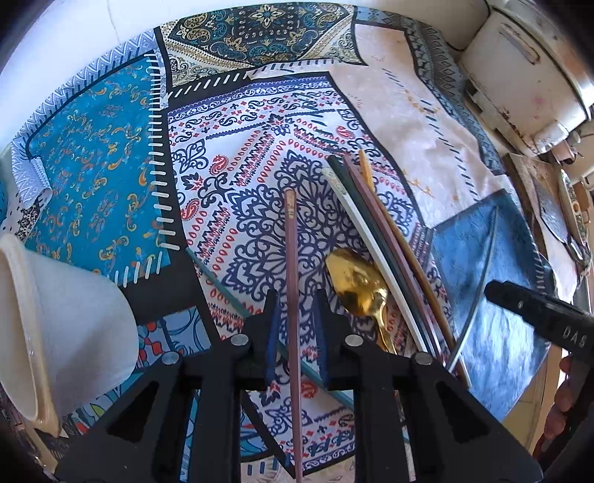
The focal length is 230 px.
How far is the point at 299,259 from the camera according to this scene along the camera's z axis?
0.476ft

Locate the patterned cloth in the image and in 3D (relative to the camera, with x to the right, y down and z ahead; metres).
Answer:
[260, 149], at (-0.028, -0.068, 0.160)

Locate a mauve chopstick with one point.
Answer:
(291, 260)

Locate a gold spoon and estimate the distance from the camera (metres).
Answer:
[355, 281], 0.142 metres

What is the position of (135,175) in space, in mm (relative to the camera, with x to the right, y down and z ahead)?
(-129, -51, 143)

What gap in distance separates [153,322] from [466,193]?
0.972ft

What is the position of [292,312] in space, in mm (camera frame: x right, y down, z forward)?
(-3, 42, 129)

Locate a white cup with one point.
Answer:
(74, 327)

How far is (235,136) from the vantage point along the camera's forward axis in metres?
0.164

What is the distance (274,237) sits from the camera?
147 millimetres

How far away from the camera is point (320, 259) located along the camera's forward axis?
0.485 ft

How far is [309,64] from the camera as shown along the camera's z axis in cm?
19.4

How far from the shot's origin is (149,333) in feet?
0.385

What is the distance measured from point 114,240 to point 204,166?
0.294 ft

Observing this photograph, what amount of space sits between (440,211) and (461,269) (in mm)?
56

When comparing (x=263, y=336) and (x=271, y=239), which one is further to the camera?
(x=271, y=239)

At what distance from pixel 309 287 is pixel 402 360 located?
8.0cm

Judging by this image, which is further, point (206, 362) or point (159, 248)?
point (159, 248)

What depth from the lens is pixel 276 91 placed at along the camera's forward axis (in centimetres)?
18.4

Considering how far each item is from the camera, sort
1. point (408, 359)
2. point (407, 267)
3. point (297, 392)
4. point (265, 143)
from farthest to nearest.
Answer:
point (265, 143) > point (407, 267) > point (297, 392) > point (408, 359)

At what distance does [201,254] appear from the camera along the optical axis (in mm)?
137
